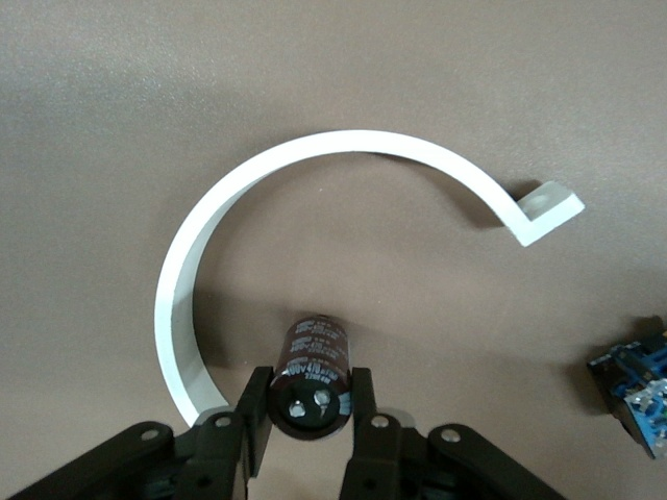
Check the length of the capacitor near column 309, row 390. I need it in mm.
50
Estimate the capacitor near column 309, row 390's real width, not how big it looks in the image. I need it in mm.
27
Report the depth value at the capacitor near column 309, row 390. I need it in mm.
139
